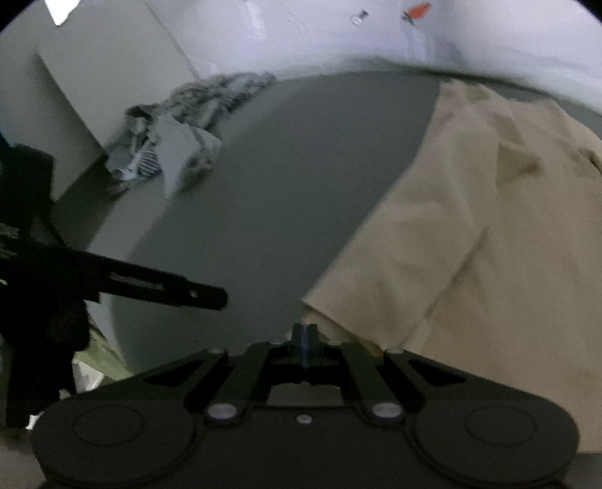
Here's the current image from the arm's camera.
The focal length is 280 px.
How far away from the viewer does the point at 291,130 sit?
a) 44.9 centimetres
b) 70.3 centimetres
a
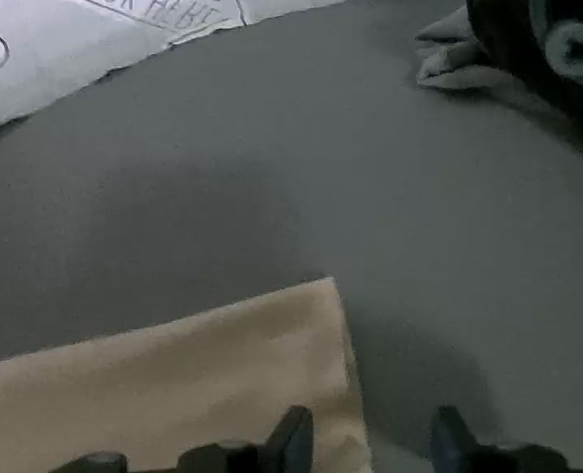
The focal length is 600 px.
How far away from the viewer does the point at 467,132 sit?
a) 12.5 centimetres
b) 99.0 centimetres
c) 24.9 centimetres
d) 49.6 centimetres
c
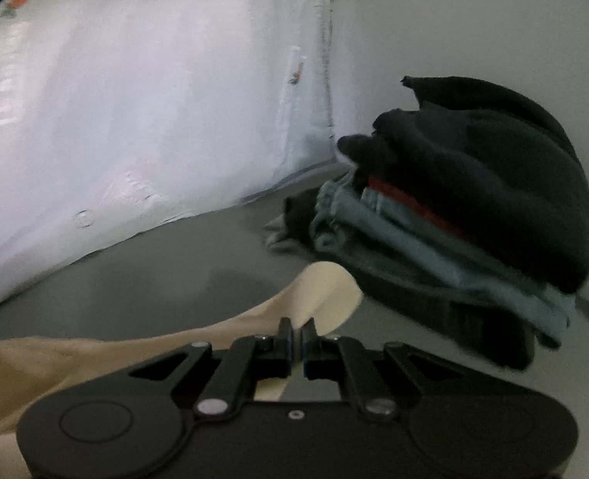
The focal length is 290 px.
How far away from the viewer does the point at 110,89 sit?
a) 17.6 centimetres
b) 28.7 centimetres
b
